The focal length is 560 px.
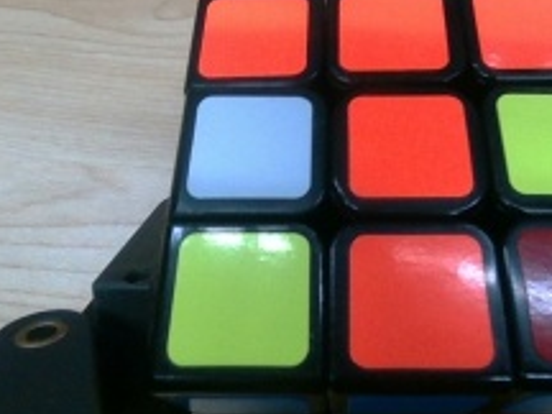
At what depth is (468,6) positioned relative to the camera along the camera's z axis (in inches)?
3.16

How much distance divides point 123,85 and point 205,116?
0.081 meters

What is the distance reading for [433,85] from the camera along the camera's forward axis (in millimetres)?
75

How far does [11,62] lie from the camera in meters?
0.157

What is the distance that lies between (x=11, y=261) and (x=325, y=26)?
0.090m

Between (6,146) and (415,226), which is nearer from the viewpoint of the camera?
(415,226)

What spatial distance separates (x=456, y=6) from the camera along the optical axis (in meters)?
0.081

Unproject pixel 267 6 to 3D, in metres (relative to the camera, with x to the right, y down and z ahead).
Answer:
(-0.001, -0.031, 0.085)

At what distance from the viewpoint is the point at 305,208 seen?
0.227ft

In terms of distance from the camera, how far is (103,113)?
0.146 metres

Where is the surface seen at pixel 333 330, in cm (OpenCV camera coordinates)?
(0.7, 1.4, 6.2)

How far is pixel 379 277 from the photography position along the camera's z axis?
64mm

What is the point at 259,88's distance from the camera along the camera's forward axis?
0.078 metres

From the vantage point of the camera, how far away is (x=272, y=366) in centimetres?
6.2

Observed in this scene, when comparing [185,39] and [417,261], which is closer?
[417,261]

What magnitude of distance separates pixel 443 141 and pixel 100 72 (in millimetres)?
110

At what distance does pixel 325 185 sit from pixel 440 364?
26 millimetres

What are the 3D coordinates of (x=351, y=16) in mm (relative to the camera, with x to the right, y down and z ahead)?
(11, -28, 82)
